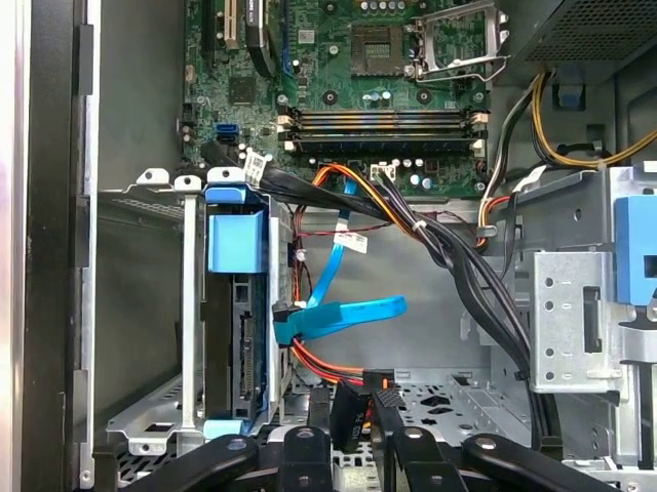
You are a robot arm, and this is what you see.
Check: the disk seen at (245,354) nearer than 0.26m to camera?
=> Yes
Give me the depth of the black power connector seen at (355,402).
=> About 0.152m
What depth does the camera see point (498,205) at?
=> About 0.289m
